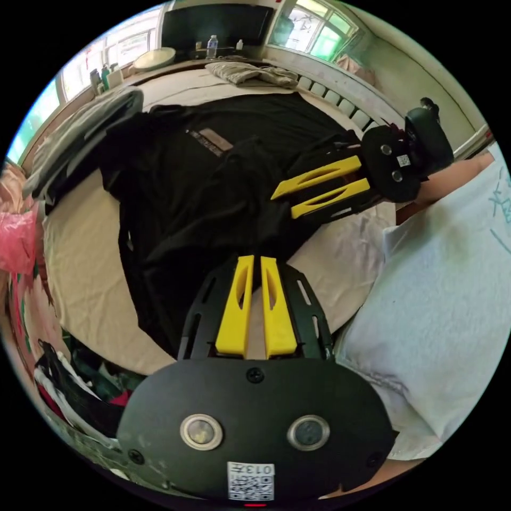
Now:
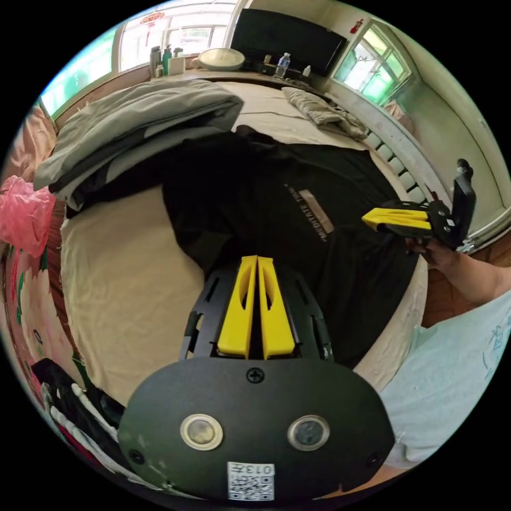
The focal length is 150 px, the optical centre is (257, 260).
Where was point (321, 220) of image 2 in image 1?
[218, 143]
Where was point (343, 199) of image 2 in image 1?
[248, 126]
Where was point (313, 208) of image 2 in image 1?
[211, 138]
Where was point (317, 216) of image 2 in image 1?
[214, 142]
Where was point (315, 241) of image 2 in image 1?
[210, 158]
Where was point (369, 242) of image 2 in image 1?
[280, 150]
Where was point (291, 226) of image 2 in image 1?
[187, 154]
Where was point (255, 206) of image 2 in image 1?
[157, 151]
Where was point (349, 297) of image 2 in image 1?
[251, 191]
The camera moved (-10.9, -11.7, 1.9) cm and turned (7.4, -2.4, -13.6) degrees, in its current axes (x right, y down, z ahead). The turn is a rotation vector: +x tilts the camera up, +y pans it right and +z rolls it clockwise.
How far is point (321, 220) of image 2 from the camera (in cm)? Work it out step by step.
Match in image 1: (218, 143)
Lens distortion: too large to triangulate
Estimated depth ≈ 21.1 cm
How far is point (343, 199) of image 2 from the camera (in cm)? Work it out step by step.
Match in image 1: (248, 126)
Lens distortion: too large to triangulate
Estimated depth ≈ 24.2 cm
